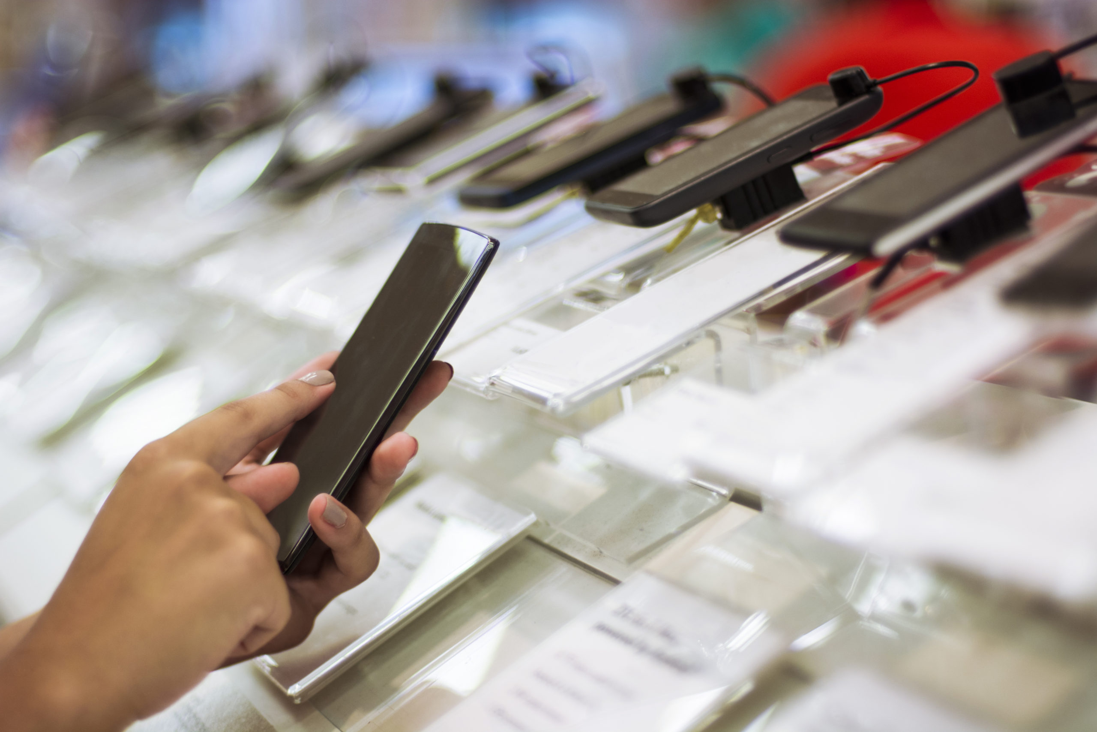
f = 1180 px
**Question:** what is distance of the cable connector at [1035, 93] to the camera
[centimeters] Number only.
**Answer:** 41.7

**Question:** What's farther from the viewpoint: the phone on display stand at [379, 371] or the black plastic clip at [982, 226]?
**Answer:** phone on display stand

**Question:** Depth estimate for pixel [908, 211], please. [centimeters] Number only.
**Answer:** 38.9

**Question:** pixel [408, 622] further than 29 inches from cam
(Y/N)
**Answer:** N.

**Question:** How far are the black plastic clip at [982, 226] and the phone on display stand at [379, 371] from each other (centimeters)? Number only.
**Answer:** 23.9

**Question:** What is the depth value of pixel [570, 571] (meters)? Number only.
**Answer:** 0.502

